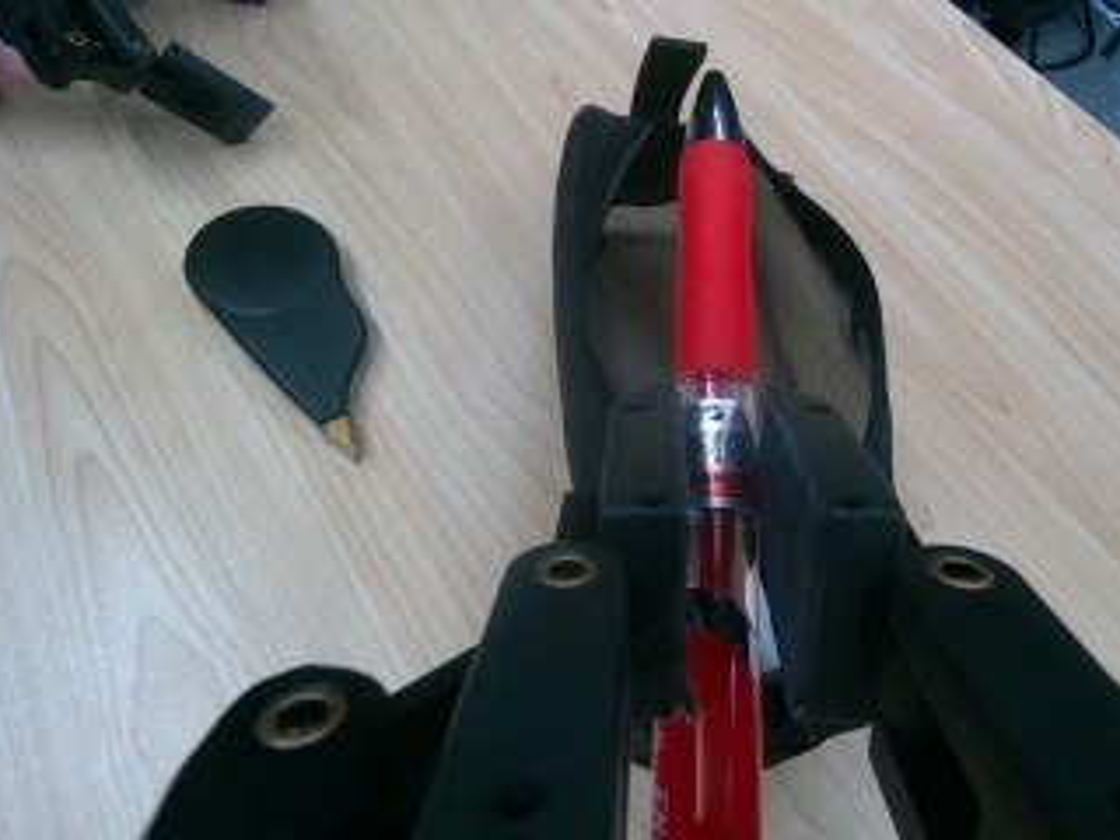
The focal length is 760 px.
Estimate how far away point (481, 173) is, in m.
0.32
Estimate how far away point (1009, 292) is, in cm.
32.5
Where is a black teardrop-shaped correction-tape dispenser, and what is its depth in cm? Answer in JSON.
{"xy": [264, 278], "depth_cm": 25.5}
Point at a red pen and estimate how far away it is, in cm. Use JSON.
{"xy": [708, 740], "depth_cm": 8.8}
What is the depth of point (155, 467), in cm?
23.2
